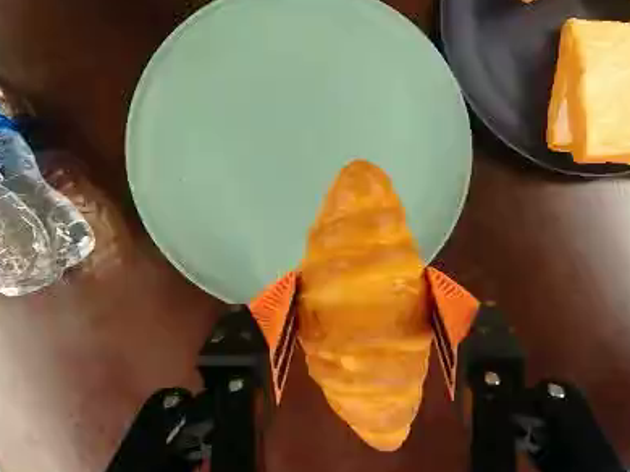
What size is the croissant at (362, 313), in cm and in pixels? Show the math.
Physical size ≈ 13.5 cm
Endpoints: (348, 163), (375, 446)
Size in the image = √((375 - 348)² + (446 - 163)²) = 284 px
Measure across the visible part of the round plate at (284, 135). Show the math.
Physical size ≈ 25.3 cm
Endpoints: (128, 171), (461, 96)
Size in the image = √((461 - 128)² + (171 - 96)²) = 341 px
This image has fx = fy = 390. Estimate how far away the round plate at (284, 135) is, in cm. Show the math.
Distance = focal length × physical size / size in the image = 390 × 25.3 / 341 = 28.9 cm
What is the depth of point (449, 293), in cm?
17.1
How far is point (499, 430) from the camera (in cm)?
11.0
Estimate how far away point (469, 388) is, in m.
0.126
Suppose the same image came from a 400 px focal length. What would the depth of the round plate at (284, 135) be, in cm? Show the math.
Distance = focal length × physical size / size in the image = 400 × 25.3 / 341 = 29.7 cm
